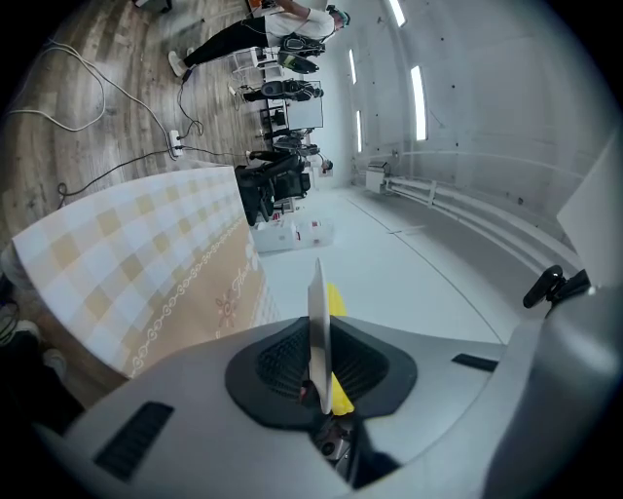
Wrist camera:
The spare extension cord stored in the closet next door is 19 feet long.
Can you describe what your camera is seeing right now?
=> A gripper holds a thin white object with something yellow beside it, near a table with a checkered cloth in a bright room with white walls, wood-look flooring, and people and equipment in the background.
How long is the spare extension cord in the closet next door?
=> The spare extension cord is 19 feet long.
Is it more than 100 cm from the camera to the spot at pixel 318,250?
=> yes
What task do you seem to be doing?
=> Gripping a thin white object, possibly a plate.
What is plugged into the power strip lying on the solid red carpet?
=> The floor is wood-look, not red carpet.
